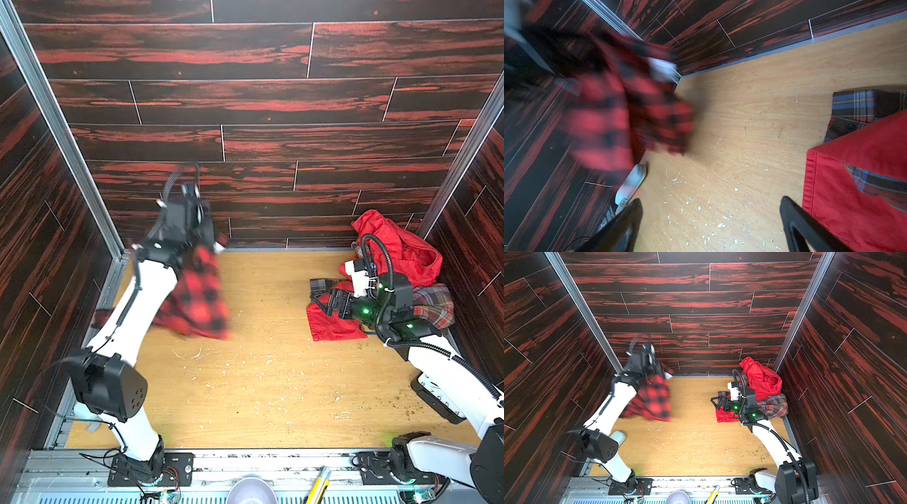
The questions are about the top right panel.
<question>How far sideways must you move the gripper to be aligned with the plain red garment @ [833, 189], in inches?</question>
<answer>Right: 7.9 inches.</answer>
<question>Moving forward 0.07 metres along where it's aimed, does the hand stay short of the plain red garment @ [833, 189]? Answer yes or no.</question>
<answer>Yes.</answer>
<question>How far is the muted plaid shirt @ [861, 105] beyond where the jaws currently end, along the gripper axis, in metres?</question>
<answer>Approximately 0.162 metres.</answer>
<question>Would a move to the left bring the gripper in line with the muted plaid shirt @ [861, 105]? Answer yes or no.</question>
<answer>No.</answer>
